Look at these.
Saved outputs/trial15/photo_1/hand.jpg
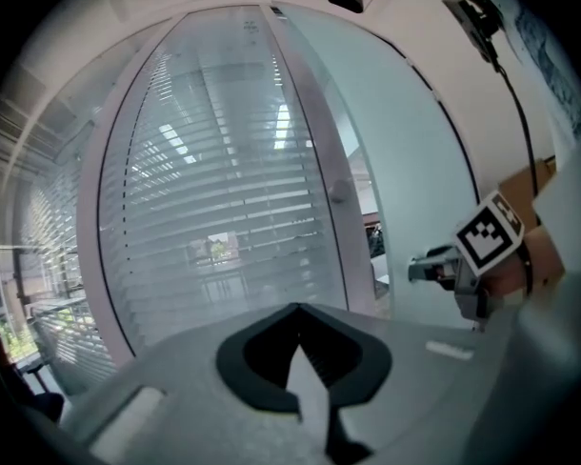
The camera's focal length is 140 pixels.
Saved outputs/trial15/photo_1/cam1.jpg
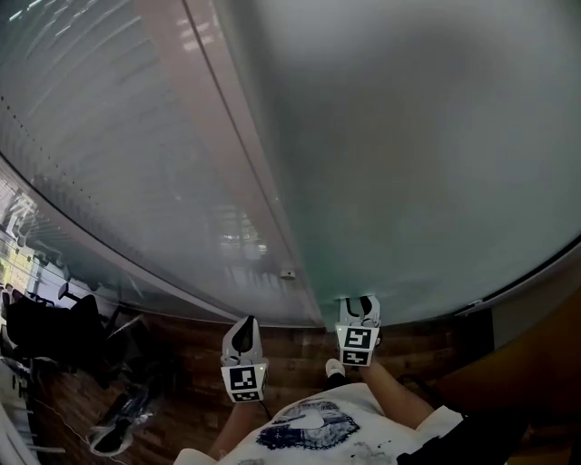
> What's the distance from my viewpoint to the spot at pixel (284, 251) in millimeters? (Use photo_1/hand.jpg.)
About 188 mm
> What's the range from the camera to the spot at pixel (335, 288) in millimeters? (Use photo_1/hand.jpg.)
About 196 mm
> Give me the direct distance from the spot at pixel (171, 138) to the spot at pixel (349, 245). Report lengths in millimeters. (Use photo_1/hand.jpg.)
About 327 mm
